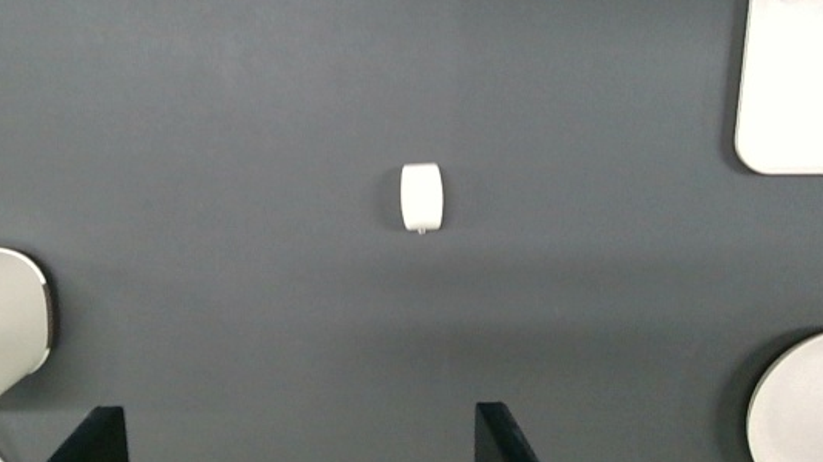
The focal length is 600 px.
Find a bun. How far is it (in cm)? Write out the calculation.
Pixel: (419, 199)
Endpoints: (422, 164), (422, 233)
Apparent size = 233 - 164 = 69 px
Real size ~ 6.6 cm
Depth = focal length * real size / apparent size = 600 * 6.6 / 69 = 57.4 cm
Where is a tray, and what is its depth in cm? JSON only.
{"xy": [786, 74], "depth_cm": 55.3}
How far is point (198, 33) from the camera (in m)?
0.568
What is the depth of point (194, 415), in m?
0.633
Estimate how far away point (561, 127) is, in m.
0.573
